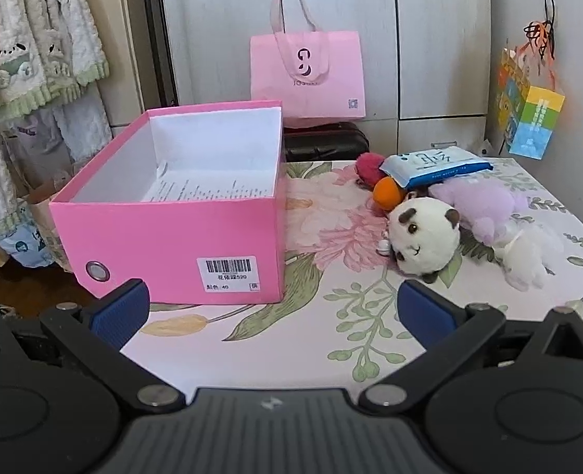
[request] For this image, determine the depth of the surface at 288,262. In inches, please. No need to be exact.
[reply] 16 in
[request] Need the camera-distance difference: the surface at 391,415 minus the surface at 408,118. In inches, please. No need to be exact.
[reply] -45 in
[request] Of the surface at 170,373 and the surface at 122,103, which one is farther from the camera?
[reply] The surface at 122,103
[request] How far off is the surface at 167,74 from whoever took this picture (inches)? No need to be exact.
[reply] 45 in
